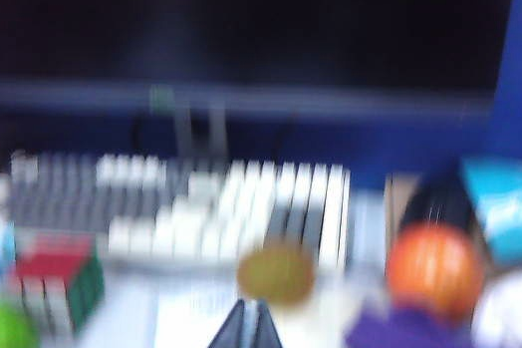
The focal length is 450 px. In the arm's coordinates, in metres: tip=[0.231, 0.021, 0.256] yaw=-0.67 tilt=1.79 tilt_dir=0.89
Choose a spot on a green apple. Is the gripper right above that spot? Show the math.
Green apple: at (2, 339)
Where the gripper would land: below the picture
Gap right in the picture ≈ -0.207 m
Gap up in the picture ≈ 0.174 m
Picture right, in the arm's axes = (cos(yaw), sin(yaw)) = (cos(-0.67), sin(-0.67)) = (0.784, -0.621)
Picture up, in the arm's axes = (-sin(yaw), cos(yaw)) = (0.621, 0.784)
Move = gap right × picture right + gap up × picture up = -0.207 × (0.784, -0.621) + 0.174 × (0.621, 0.784) = (-0.054, 0.265) m
Target = tip + move = (0.231, 0.021) + (-0.054, 0.265) = (0.177, 0.286) m
Length of the move = √((-0.054)² + 0.265²) = 0.270 m
Lined up (within 0.02 m)? 0.270 ≥ 0.02, so no
